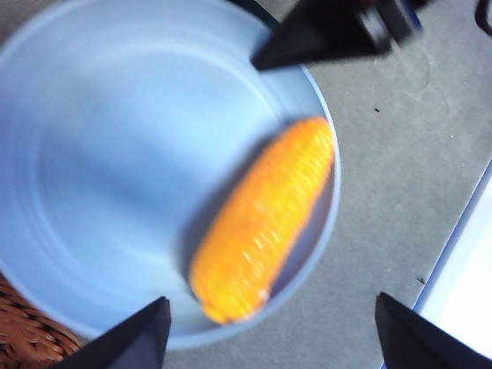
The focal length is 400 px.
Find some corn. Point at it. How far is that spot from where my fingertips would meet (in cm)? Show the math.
Where the fingertips would meet: at (277, 305), depth ≈ 12.3 cm
Corn: at (263, 224), depth ≈ 24.4 cm
Forward = object depth - fingertip depth = 24.4 - 12.3 = 12.1 cm
Right of the fingertips ≈ -0.8 cm
Down from the fingertips ≈ -2.1 cm
Straight-line distance = √(forward² + right² + down²) = √(12.1² + (-0.8)² + (-2.1)²) = 12.3 cm
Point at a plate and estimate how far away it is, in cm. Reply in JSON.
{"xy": [102, 175], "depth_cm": 24.2}
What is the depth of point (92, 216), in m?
0.239
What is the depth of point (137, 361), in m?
0.099
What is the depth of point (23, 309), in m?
0.215
